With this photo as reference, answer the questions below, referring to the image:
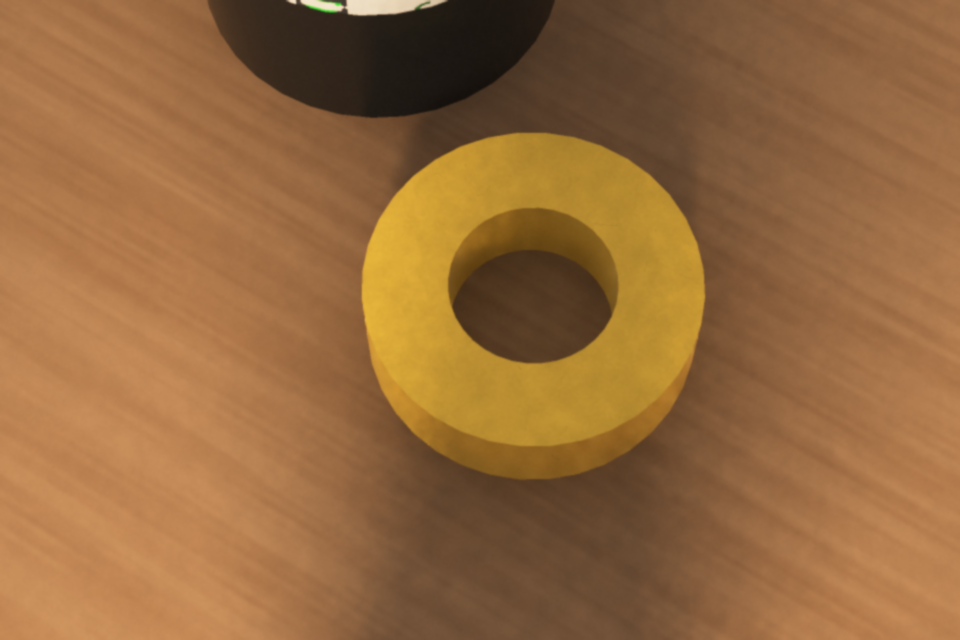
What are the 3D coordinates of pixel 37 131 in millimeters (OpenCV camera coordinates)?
(-90, -39, 412)

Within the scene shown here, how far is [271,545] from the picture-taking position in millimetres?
377

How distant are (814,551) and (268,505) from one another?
0.337 ft

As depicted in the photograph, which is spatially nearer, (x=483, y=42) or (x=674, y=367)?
(x=674, y=367)

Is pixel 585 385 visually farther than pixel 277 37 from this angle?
No

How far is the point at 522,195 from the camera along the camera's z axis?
38.5cm

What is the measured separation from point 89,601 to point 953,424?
167 millimetres

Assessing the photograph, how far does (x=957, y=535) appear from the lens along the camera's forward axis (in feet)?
1.24

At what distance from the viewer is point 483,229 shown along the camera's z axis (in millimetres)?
386

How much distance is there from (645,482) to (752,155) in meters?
0.07

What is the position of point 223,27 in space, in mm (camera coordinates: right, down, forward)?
(-53, -60, 414)

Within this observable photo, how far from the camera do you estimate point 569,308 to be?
396 mm

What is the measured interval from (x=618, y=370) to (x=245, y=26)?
0.336 ft

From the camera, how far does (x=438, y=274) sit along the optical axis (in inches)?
14.89

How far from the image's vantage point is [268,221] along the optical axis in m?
0.40

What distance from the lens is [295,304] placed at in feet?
1.30

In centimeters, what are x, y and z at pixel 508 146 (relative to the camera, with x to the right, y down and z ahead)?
(0.5, -3.3, 38.9)

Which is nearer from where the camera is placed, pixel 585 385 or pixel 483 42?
pixel 585 385

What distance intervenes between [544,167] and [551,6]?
1.95 inches

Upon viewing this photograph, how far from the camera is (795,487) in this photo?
1.251 ft

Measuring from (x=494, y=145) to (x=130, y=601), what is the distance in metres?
0.11
